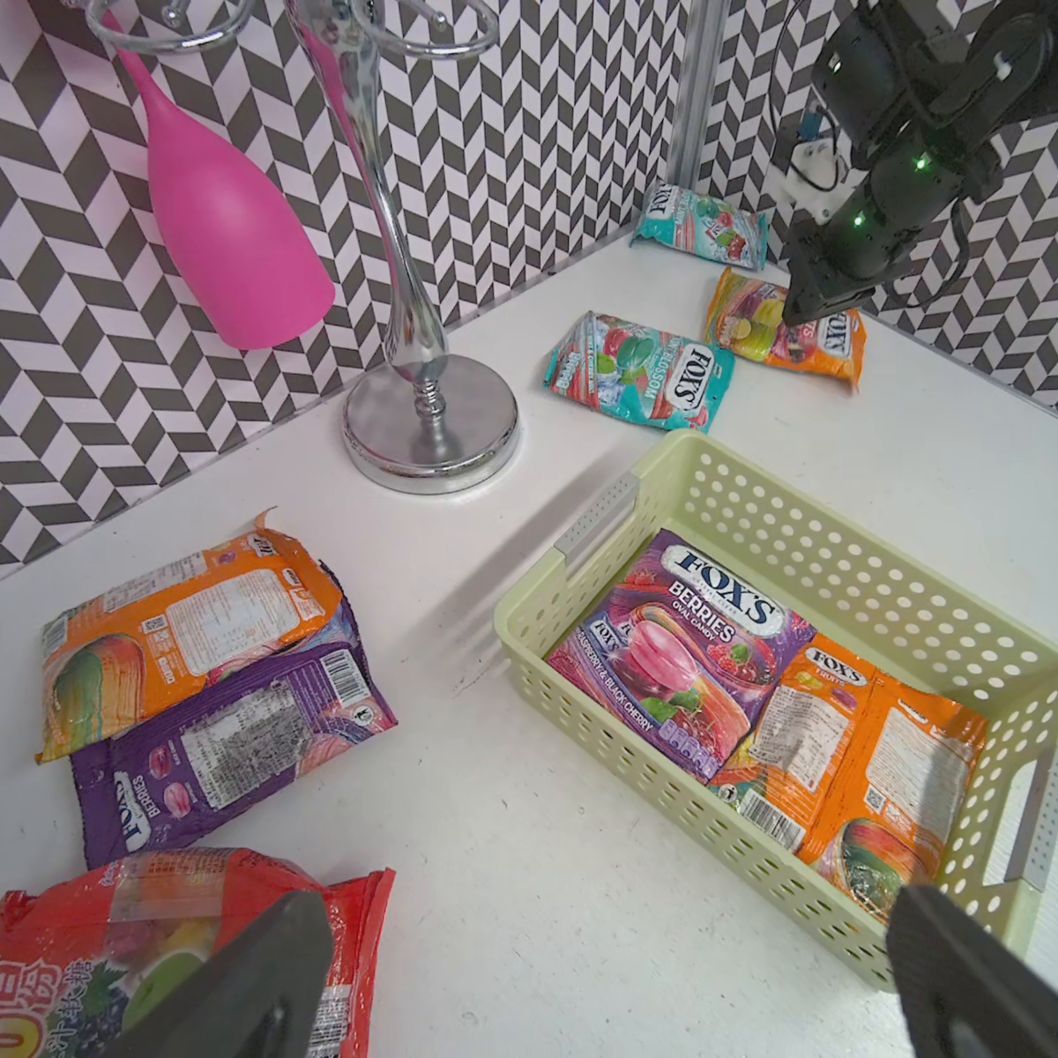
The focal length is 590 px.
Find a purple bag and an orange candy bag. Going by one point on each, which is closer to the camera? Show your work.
Purple bag: pixel (227, 747), depth ≈ 34.1 cm
Orange candy bag: pixel (821, 346), depth ≈ 58.7 cm
Compare the depths: 34.1 < 58.7
Closer to the camera: purple bag
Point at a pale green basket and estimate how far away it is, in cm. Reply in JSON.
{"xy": [868, 597], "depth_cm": 40.2}
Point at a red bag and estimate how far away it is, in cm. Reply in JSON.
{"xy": [92, 949], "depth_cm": 25.7}
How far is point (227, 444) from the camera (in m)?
0.50
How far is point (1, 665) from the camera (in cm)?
38.4
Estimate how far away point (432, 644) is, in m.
0.41
